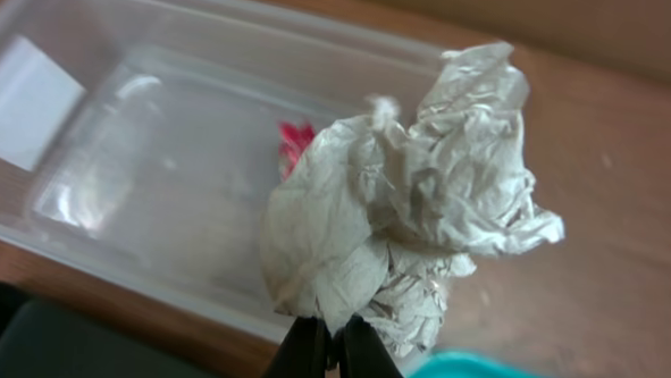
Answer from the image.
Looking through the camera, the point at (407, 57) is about 22.6 centimetres away.
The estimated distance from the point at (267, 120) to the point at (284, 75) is 5.0 centimetres.
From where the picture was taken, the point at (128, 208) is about 30.3 centimetres away.
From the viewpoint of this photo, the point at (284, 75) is 29.0 centimetres away.
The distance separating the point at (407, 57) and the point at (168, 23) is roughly 18.2 centimetres.
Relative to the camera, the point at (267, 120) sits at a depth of 32.5 centimetres.
